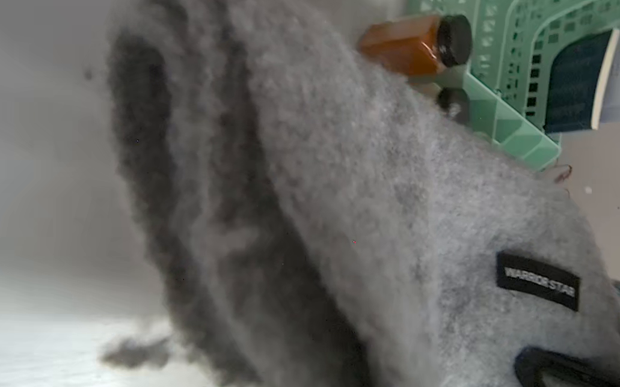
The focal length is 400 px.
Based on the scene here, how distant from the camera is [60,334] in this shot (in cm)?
26.2

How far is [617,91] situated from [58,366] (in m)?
0.597

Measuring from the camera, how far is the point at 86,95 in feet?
0.823

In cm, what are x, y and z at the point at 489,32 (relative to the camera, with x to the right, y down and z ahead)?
(20.6, -17.3, 42.6)

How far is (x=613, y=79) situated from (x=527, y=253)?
0.400 meters

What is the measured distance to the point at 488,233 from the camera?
0.649 ft

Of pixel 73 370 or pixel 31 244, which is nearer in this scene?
pixel 31 244

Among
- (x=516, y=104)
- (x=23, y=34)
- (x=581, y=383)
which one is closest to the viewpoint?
(x=581, y=383)

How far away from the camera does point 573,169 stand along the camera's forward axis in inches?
25.99

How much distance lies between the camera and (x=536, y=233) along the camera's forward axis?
0.693 ft

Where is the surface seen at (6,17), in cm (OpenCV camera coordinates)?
(-15.7, -8.8, 22.2)

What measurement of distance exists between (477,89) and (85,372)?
15.51 inches

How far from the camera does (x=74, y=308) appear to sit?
26.5 centimetres

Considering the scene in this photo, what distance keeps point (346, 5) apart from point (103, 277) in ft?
0.966

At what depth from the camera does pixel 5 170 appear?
0.233m

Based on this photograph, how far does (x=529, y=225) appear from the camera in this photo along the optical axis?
21.0 centimetres

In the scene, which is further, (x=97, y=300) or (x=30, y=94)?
(x=97, y=300)
